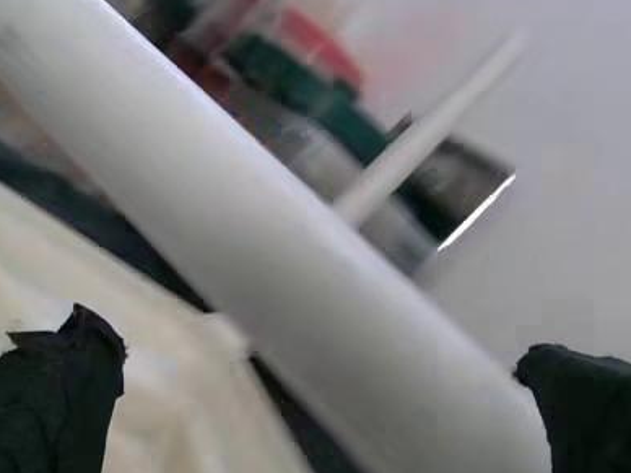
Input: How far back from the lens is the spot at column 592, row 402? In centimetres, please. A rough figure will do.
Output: 9cm
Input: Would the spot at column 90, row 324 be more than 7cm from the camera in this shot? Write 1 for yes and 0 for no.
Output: 1
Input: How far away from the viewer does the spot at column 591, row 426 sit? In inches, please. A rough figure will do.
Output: 3in
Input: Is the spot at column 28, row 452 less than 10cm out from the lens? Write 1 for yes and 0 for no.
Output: 1
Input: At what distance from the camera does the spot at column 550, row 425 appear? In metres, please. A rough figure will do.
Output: 0.10m
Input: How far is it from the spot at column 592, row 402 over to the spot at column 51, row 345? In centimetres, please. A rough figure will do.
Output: 7cm
